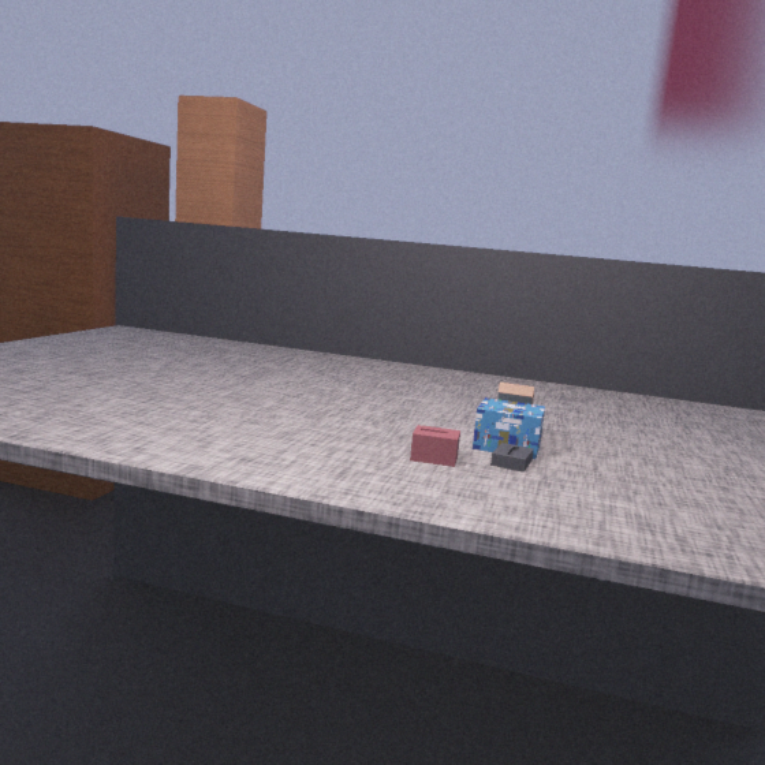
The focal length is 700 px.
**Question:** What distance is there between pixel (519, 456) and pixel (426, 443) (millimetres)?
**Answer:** approximately 139 mm

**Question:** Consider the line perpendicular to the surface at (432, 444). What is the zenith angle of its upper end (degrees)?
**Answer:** approximately 89°

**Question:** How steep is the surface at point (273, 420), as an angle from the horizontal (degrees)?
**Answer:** approximately 0°

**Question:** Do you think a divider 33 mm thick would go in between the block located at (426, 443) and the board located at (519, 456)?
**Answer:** yes

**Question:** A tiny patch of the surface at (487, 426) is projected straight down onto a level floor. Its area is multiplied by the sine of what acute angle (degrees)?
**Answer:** approximately 0°

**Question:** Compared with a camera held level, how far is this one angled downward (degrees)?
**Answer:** approximately 12°

